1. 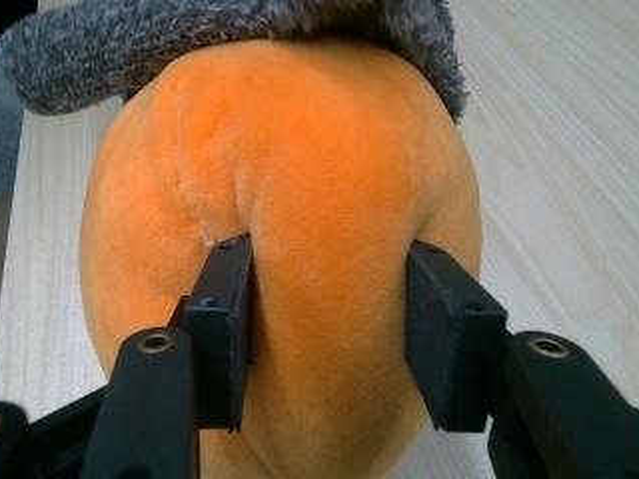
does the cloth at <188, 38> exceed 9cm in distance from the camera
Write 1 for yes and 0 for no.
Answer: 1
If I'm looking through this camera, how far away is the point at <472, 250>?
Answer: Approx. 11.7cm.
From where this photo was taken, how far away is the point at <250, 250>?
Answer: Approx. 8.5cm.
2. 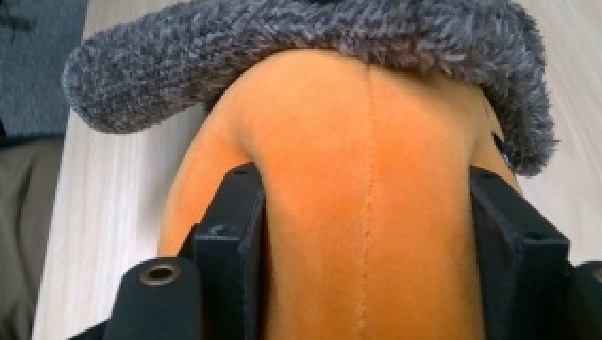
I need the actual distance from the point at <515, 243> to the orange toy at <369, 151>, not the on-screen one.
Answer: Approx. 2.7cm.
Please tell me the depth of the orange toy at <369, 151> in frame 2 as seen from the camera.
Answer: Approx. 7.9cm.
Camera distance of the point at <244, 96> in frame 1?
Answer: Approx. 8.8cm.
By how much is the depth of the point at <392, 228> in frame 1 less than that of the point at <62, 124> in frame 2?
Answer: 97.5cm.
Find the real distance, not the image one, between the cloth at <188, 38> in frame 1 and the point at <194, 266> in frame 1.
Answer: Approx. 7.2cm.
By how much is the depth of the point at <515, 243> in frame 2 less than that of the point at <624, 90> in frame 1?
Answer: 22.6cm.
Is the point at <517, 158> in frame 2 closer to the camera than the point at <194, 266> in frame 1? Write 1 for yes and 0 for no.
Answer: 0
